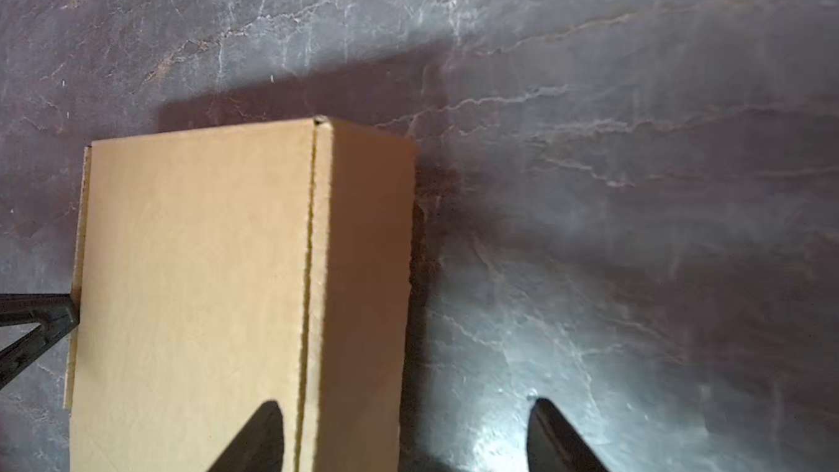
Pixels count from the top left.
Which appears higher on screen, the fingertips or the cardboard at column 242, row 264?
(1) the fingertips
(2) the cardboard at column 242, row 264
(2) the cardboard at column 242, row 264
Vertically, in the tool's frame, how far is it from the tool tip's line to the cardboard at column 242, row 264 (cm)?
Up: 0.5 cm
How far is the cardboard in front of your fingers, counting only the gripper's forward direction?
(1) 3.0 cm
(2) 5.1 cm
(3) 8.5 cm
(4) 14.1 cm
(2) 5.1 cm
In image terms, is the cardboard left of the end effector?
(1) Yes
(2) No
(1) Yes
